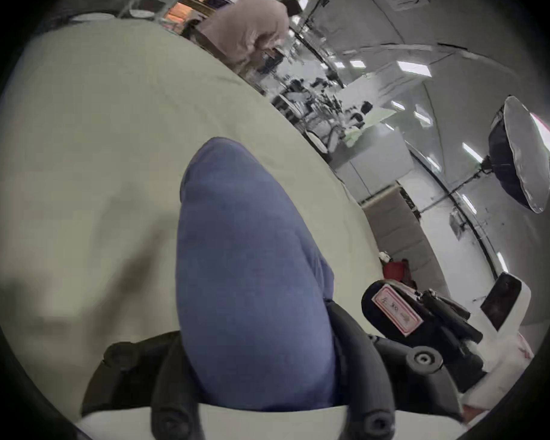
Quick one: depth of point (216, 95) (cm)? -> 32.4 centimetres
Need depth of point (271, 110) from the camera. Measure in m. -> 0.645 metres
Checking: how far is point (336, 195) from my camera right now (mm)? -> 724 millimetres
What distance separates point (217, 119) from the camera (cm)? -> 27.2 centimetres
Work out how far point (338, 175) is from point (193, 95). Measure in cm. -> 331.3 centimetres
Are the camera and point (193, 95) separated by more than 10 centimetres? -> Yep
